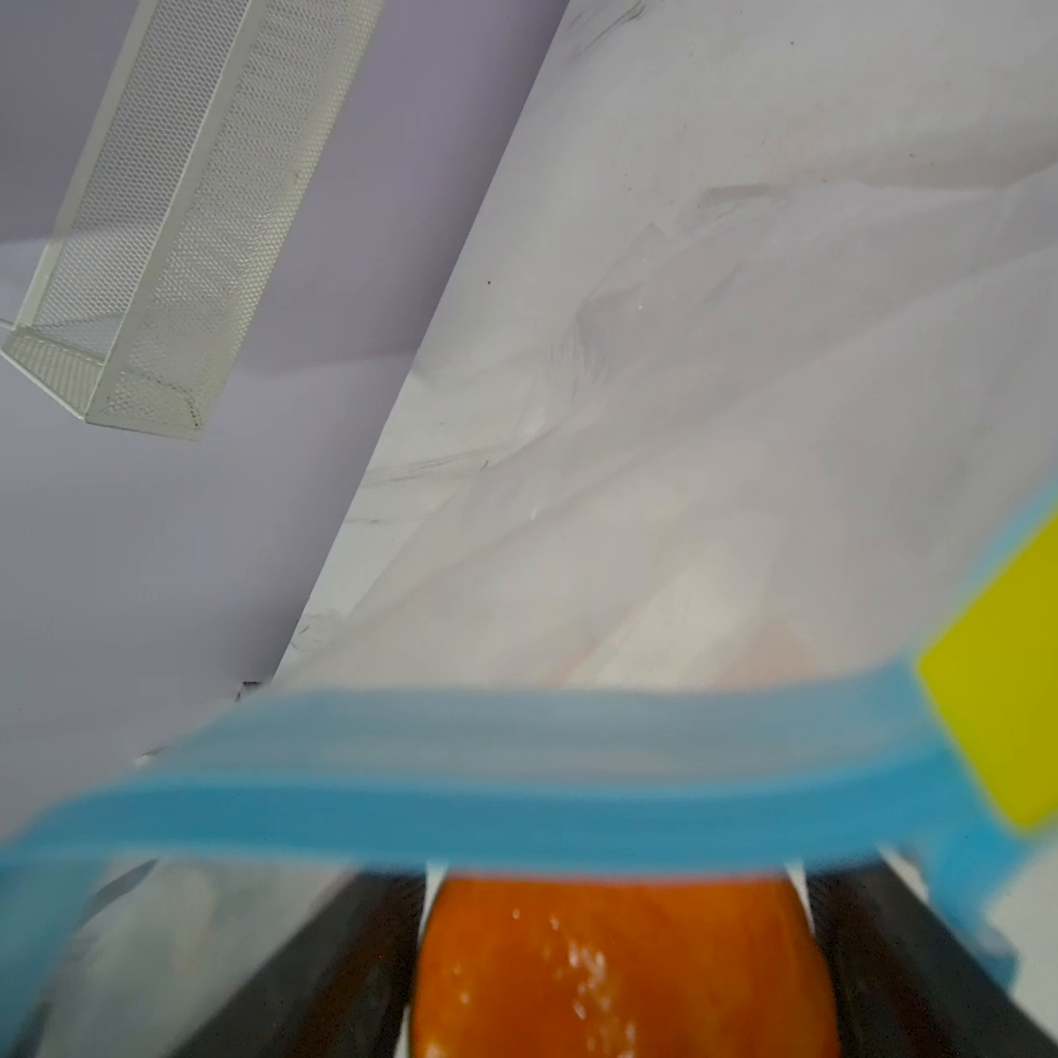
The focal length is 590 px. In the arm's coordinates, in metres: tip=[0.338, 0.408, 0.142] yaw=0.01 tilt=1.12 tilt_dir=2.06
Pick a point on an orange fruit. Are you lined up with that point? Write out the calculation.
Orange fruit: at (556, 967)
Where the gripper would land, going straight down: (602, 849)
Offset right in the picture ≈ 0.010 m, after correcting for the viewing angle (in raw pixels, the point is left of the landing spot)
Offset up in the picture ≈ -0.011 m
Picture right, in the arm's axes = (cos(yaw), sin(yaw)) = (cos(0.01), sin(0.01)) = (1.000, 0.010)
Picture up, in the arm's axes = (-sin(yaw), cos(yaw)) = (-0.010, 1.000)
Move = offset right × picture right + offset up × picture up = 0.010 × (1.000, 0.010) + (-0.011) × (-0.010, 1.000) = (0.010, -0.011) m
Goal = tip + move = (0.338, 0.408) + (0.010, -0.011) = (0.348, 0.397) m
Distance to move = √(0.010² + (-0.011)²) = 0.015 m
Lined up (within 0.02 m)? 0.015 < 0.02, so yes
